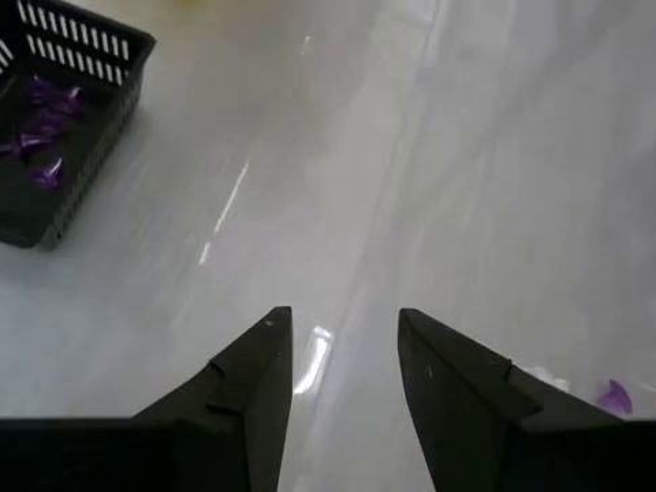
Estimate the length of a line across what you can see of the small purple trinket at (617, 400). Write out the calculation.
Real size ~ 2.5 cm
Edges: (604, 391), (632, 410)
Size in the image = sqrt((632 - 604)**2 + (410 - 391)**2) = 34 px
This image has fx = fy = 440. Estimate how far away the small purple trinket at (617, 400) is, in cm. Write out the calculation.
Depth = focal length * real size / size in the image = 440 * 2.5 / 34 = 32.4 cm
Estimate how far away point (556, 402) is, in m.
0.062
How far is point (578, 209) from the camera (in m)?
0.368
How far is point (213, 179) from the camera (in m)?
0.312
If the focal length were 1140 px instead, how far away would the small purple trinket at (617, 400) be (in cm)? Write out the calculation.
Depth = focal length * real size / size in the image = 1140 * 2.5 / 34 = 83.8 cm
